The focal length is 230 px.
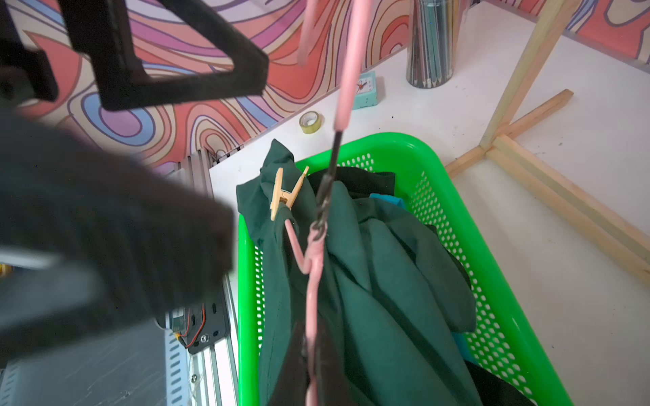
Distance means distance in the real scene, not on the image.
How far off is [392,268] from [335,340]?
0.08 meters

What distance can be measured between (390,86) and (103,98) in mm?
477

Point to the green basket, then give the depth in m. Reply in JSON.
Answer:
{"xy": [404, 140], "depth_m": 0.296}

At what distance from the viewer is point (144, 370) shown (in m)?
0.36

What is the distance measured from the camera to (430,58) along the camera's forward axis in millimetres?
393

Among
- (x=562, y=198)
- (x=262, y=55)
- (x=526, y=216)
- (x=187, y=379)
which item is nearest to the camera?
(x=262, y=55)

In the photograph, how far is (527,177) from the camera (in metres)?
0.30

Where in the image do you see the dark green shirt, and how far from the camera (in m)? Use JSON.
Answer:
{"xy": [369, 281], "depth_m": 0.199}

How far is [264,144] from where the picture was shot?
1.659 feet

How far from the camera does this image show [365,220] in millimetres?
257

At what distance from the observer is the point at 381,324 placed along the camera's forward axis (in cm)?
18.1

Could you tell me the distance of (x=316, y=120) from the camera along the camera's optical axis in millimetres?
468

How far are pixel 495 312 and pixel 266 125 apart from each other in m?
0.55

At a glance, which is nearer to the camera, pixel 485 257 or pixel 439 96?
pixel 485 257

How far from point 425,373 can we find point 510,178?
0.988ft

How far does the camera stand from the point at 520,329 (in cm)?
18.4

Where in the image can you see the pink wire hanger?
[314,260]

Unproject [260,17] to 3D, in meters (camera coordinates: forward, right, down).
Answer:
(0.421, -0.100, -0.322)

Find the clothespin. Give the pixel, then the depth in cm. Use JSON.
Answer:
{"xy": [286, 193], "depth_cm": 22.2}

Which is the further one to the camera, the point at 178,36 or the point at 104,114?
the point at 104,114

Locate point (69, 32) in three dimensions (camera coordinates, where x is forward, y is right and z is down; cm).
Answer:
(9.2, -10.0, -6.5)
